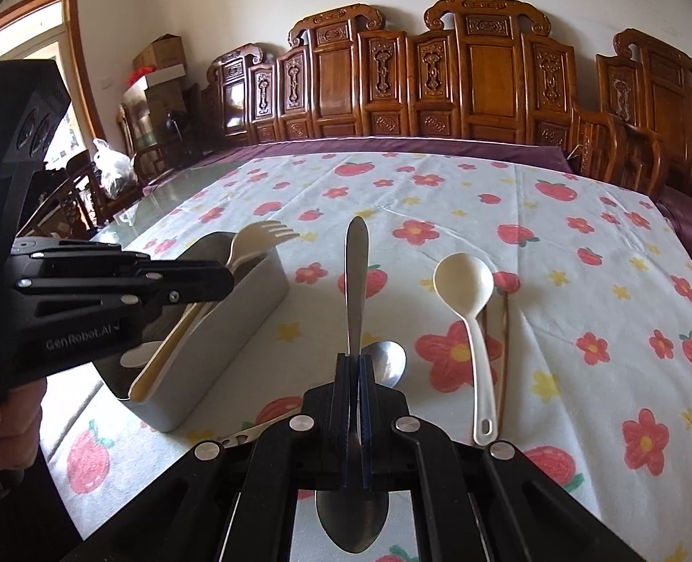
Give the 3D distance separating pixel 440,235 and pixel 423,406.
About 21.6 centimeters
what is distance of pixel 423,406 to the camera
About 19.2 centimeters
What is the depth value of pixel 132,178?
About 148.8 centimeters
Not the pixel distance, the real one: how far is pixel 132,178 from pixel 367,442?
About 208.3 centimeters
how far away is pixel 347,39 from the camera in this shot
About 105.9 centimeters
